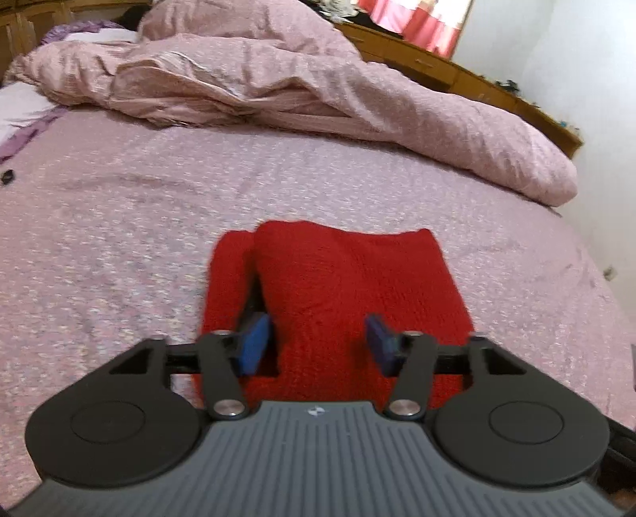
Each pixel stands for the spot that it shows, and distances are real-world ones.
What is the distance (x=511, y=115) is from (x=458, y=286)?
0.808m

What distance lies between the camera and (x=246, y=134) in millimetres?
548

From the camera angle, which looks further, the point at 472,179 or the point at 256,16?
the point at 256,16

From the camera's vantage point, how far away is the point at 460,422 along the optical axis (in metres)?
0.051

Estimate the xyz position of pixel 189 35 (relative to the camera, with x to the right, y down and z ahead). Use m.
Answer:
(-0.402, -0.673, 0.686)

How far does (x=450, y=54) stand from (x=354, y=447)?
3.004 m

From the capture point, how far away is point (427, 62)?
6.236 ft

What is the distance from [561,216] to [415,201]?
2.398 ft

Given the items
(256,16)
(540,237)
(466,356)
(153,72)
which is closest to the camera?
(466,356)

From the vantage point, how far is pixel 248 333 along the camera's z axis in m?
0.108

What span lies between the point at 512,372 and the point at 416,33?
2.718 meters

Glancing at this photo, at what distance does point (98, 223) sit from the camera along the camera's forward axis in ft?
0.950

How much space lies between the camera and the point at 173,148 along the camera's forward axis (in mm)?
452

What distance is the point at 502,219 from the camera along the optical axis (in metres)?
0.576

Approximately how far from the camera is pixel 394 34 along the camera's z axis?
1.905 meters

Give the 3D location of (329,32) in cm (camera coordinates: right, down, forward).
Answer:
(5.0, -91.2, 100.1)

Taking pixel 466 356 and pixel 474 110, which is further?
pixel 474 110

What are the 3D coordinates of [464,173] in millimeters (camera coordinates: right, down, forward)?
(387, -200, 698)

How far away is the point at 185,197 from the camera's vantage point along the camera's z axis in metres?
0.366

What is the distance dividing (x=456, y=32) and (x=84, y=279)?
301.3 cm

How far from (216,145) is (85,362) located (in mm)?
420

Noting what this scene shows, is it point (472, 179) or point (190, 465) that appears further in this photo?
point (472, 179)

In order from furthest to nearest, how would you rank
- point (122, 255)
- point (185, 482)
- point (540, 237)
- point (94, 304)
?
point (540, 237)
point (122, 255)
point (94, 304)
point (185, 482)
